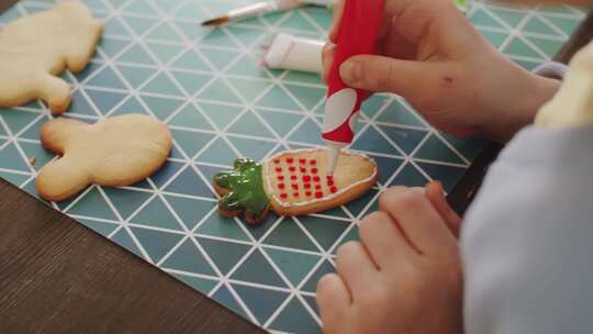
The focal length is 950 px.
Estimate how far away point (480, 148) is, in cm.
61.1
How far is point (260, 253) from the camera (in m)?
0.557
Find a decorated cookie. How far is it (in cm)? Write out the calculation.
Position in the image: (292, 184)
Endpoints: (219, 193), (376, 173)
Apparent span = √((376 - 219)² + (193 - 173)²) = 158 px
Actual span ≈ 9.7 cm
Depth = focal length × actual span / apparent span = 950 × 9.7 / 158 = 58.3 cm
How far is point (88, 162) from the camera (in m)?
0.587
